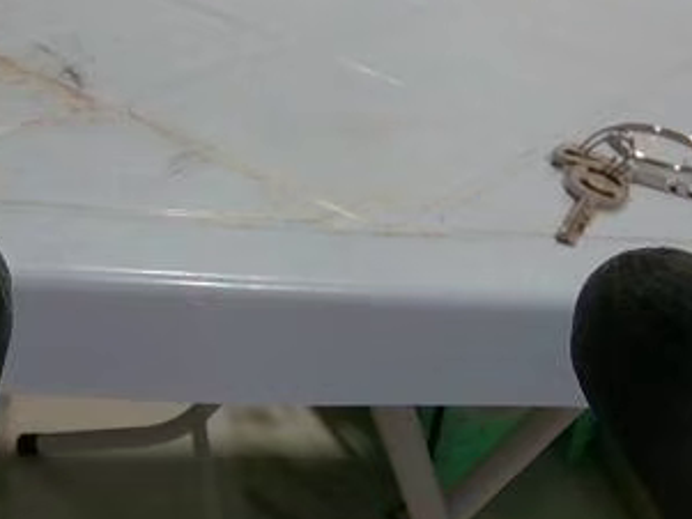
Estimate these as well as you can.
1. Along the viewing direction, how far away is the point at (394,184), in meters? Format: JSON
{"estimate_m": 0.310}
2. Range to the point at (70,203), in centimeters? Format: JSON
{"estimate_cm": 25.9}
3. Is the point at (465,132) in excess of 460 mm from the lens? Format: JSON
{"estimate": false}
